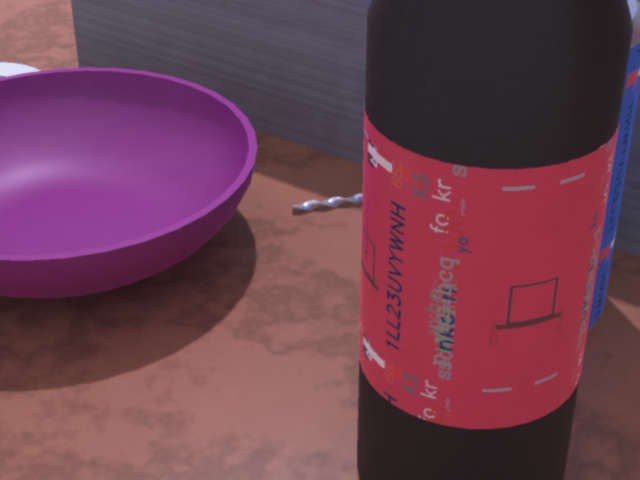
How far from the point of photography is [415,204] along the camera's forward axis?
0.887 ft

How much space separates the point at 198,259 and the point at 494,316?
17.7 cm

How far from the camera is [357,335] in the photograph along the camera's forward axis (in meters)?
0.396

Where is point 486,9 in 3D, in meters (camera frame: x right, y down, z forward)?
(0.034, -0.047, 0.243)

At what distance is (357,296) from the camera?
41.5 cm

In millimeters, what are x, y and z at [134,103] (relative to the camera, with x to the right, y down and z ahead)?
(-76, -56, 484)

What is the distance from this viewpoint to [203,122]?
0.469 m

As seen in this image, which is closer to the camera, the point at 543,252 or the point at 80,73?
the point at 543,252

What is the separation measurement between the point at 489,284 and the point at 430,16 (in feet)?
0.212

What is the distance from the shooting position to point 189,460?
346 millimetres

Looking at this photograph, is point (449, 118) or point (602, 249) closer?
point (449, 118)

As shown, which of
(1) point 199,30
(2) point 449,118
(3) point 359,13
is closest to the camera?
(2) point 449,118

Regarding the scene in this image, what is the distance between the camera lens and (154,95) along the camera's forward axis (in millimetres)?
481

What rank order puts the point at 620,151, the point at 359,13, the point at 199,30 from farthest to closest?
the point at 199,30
the point at 359,13
the point at 620,151

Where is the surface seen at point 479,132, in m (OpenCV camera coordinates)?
(0.034, -0.023, 0.254)

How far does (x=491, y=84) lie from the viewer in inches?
9.73

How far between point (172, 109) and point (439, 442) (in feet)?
0.729

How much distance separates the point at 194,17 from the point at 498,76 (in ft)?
0.939

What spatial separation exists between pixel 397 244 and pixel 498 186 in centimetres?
3.2

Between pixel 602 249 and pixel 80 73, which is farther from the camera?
pixel 80 73

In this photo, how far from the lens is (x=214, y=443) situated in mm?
352

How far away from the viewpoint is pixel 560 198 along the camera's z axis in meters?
0.265

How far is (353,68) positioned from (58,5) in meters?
0.235
